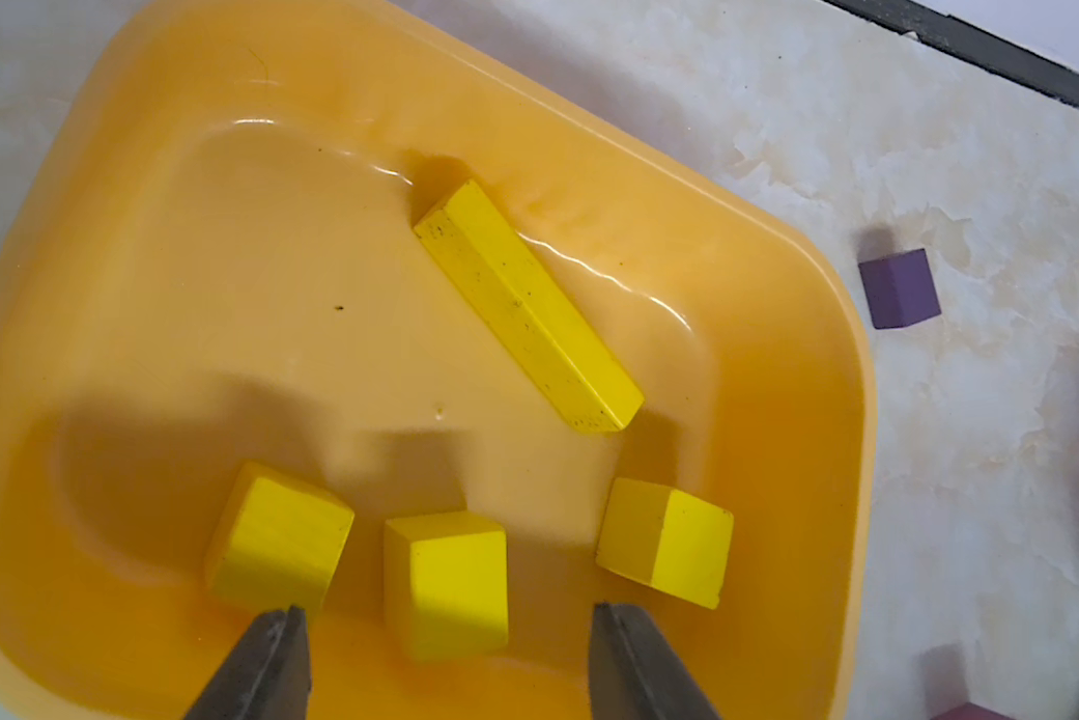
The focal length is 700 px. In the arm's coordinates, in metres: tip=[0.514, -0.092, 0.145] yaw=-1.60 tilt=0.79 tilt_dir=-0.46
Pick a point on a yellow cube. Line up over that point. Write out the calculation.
Yellow cube: pixel (285, 524)
Where the gripper would land: (301, 548)
Gap right in the picture ≈ -0.005 m
Gap up in the picture ≈ 0.006 m
Picture right, in the arm's axes = (cos(yaw), sin(yaw)) = (cos(-1.60), sin(-1.60)) = (-0.029, -1.000)
Picture up, in the arm's axes = (-sin(yaw), cos(yaw)) = (1.000, -0.029)
Move = gap right * picture right + gap up * picture up = -0.005 * (-0.029, -1.000) + 0.006 * (1.000, -0.029) = (0.006, 0.005) m
Goal = tip + move = (0.514, -0.092) + (0.006, 0.005) = (0.520, -0.087) m
Length of the move = sqrt(0.006^2 + 0.005^2) = 0.008 m
Lined up before the move (within 0.02 m)? 0.008 < 0.02, so yes
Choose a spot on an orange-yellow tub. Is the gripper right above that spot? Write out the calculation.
Orange-yellow tub: pixel (217, 312)
Where the gripper would land: (301, 548)
Gap right in the picture ≈ -0.023 m
Gap up in the picture ≈ 0.060 m
Picture right, in the arm's axes = (cos(yaw), sin(yaw)) = (cos(-1.60), sin(-1.60)) = (-0.029, -1.000)
Picture up, in the arm's axes = (-sin(yaw), cos(yaw)) = (1.000, -0.029)
Move = gap right * picture right + gap up * picture up = -0.023 * (-0.029, -1.000) + 0.060 * (1.000, -0.029) = (0.061, 0.021) m
Goal = tip + move = (0.514, -0.092) + (0.061, 0.021) = (0.575, -0.071) m
Length of the move = sqrt(0.061^2 + 0.021^2) = 0.065 m
Lined up (within 0.02 m)? 0.065 >= 0.02, so no
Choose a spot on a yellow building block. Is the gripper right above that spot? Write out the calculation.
Yellow building block: pixel (465, 229)
Where the gripper would land: (301, 548)
Gap right in the picture ≈ 0.047 m
Gap up in the picture ≈ 0.084 m
Picture right, in the arm's axes = (cos(yaw), sin(yaw)) = (cos(-1.60), sin(-1.60)) = (-0.029, -1.000)
Picture up, in the arm's axes = (-sin(yaw), cos(yaw)) = (1.000, -0.029)
Move = gap right * picture right + gap up * picture up = 0.047 * (-0.029, -1.000) + 0.084 * (1.000, -0.029) = (0.083, -0.049) m
Goal = tip + move = (0.514, -0.092) + (0.083, -0.049) = (0.597, -0.141) m
Length of the move = sqrt(0.083^2 + (-0.049)^2) = 0.096 m
Lined up (within 0.02 m)? 0.096 >= 0.02, so no
